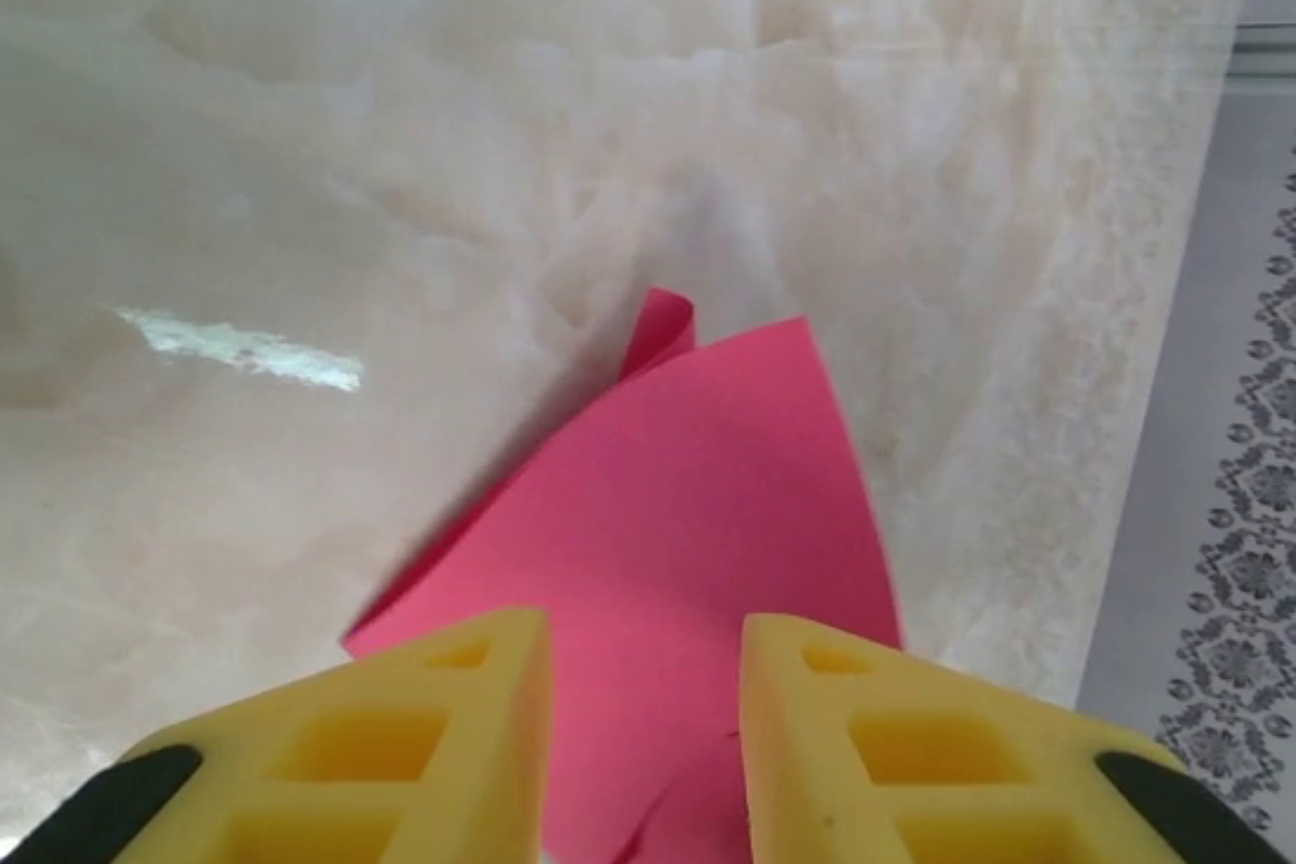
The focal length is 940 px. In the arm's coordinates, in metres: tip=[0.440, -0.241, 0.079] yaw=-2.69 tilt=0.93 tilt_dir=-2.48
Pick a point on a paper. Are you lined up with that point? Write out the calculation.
Paper: pixel (695, 503)
Spot straight below the gripper: (294, 481)
Gap right in the picture ≈ 0.073 m
Gap up in the picture ≈ -0.028 m
Picture right, in the arm's axes = (cos(yaw), sin(yaw)) = (cos(-2.69), sin(-2.69)) = (-0.900, -0.436)
Picture up, in the arm's axes = (-sin(yaw), cos(yaw)) = (0.436, -0.900)
Move = gap right × picture right + gap up × picture up = 0.073 × (-0.900, -0.436) + (-0.028) × (0.436, -0.900) = (-0.078, -0.007) m
New position = tip + move = (0.440, -0.241) + (-0.078, -0.007) = (0.362, -0.248) m
Length of the move = √((-0.078)² + (-0.007)²) = 0.078 m
Lined up (within 0.02 m)? 0.078 ≥ 0.02, so no
